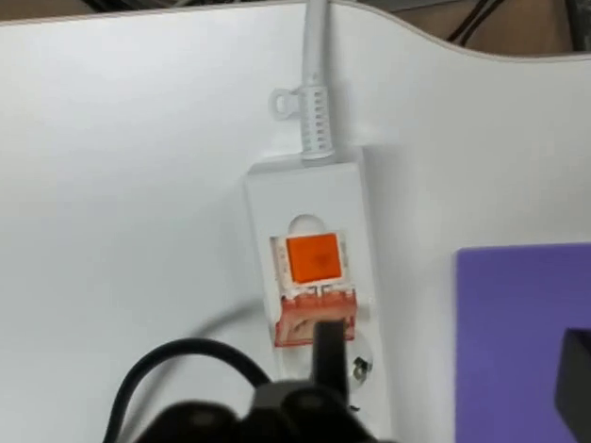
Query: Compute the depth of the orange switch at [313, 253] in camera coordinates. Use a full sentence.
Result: The camera is separated from the orange switch at [313, 253] by 11.3 in.
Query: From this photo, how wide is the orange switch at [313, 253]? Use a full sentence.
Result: The width across the orange switch at [313, 253] works out to 0.8 in.
